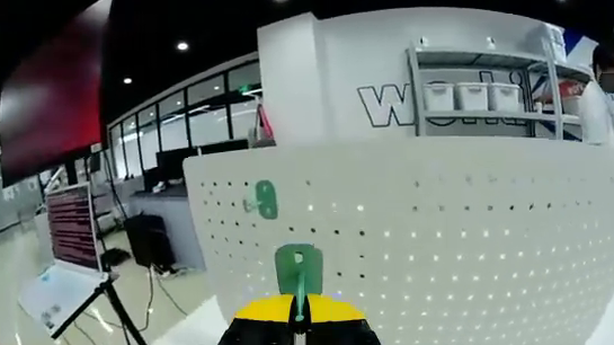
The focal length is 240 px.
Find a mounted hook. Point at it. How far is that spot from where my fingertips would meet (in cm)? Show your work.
Where the fingertips would meet: pixel (320, 281), depth ≈ 12.8 cm
Mounted hook: pixel (265, 198), depth ≈ 26.4 cm
Forward = object depth − fingertip depth = 26.4 − 12.8 = 13.6 cm
Right of the fingertips ≈ -5.0 cm
Down from the fingertips ≈ -3.9 cm
Distance = √(forward² + right² + down²) = √(13.6² + (-5.0)² + (-3.9)²) = 15.0 cm
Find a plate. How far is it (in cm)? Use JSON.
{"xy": [453, 256], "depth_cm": 19.2}
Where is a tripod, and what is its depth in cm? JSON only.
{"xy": [125, 316], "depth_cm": 55.7}
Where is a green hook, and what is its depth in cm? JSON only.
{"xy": [299, 270], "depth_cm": 12.1}
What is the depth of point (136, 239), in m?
2.05
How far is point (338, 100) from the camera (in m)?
2.56
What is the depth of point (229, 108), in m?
3.68
